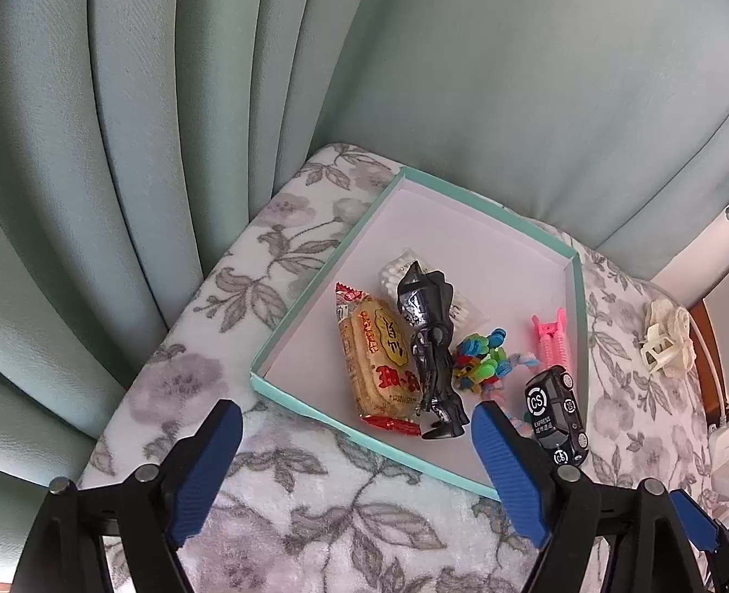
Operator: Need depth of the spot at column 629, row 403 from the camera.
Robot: Close to 10.0 inches.
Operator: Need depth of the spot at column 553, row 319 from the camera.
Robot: Close to 11.7 inches.
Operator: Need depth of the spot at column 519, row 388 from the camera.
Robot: Close to 9.5 inches.
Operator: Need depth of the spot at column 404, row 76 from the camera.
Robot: Close to 12.6 inches.
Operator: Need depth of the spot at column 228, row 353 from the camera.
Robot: Close to 8.5 inches.
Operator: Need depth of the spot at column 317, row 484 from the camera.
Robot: Close to 6.9 inches.
